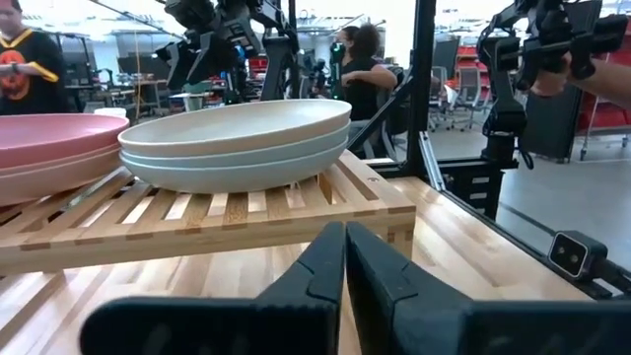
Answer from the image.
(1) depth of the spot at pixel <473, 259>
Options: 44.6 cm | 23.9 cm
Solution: 44.6 cm
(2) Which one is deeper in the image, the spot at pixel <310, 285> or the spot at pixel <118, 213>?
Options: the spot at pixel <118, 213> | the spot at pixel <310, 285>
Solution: the spot at pixel <118, 213>
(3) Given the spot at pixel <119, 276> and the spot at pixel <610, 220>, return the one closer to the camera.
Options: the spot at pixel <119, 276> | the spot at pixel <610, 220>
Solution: the spot at pixel <119, 276>
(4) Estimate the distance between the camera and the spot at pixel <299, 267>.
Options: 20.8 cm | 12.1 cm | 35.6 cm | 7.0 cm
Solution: 7.0 cm
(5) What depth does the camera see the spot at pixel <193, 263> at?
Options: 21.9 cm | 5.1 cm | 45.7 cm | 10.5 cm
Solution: 45.7 cm
